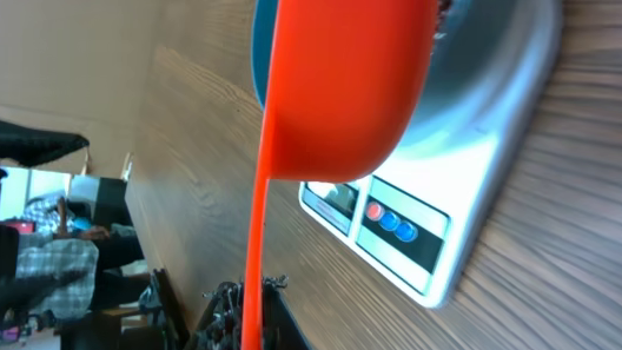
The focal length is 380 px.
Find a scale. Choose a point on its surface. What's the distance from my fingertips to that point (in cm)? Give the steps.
Where the fingertips would meet: pixel (256, 303), depth ≈ 9.5 cm
Scale: pixel (405, 213), depth ≈ 24.2 cm
Ahead = object depth − fingertip depth = 24.2 − 9.5 = 14.7 cm
Right of the fingertips ≈ 9.4 cm
Down from the fingertips ≈ -0.3 cm
Distance = √(ahead² + right² + down²) = √(14.7² + 9.4² + (-0.3)²) = 17.5 cm
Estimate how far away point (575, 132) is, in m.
0.186
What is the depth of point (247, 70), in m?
0.497
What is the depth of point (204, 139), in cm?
60.0
